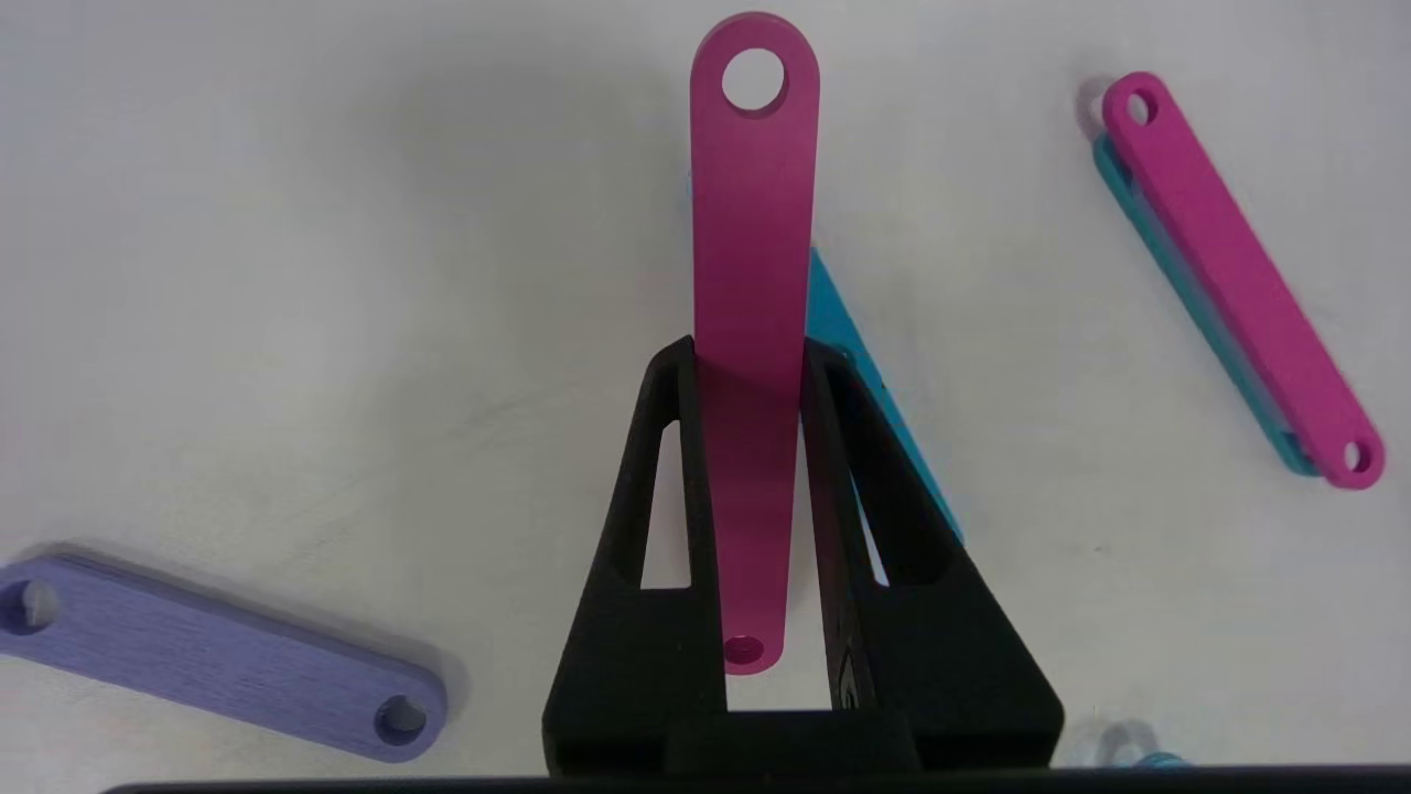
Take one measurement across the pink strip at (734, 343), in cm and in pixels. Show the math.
Actual span ≈ 1.8 cm
Edges: (696, 343), (803, 343)
Apparent span = 803 - 696 = 107 px
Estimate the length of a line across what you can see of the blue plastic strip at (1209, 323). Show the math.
Actual span ≈ 11.1 cm
Edges: (1095, 142), (1305, 475)
Apparent span = √((1305 - 1095)² + (475 - 142)²) = 394 px
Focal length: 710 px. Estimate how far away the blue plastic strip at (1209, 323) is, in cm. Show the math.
Distance = focal length · actual span / apparent span = 710 · 11.1 / 394 = 20.0 cm
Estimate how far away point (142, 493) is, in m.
0.14
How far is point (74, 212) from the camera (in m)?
0.14
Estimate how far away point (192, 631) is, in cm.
13.9
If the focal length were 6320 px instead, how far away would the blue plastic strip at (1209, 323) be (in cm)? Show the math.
Distance = focal length · actual span / apparent span = 6320 · 11.1 / 394 = 178.1 cm
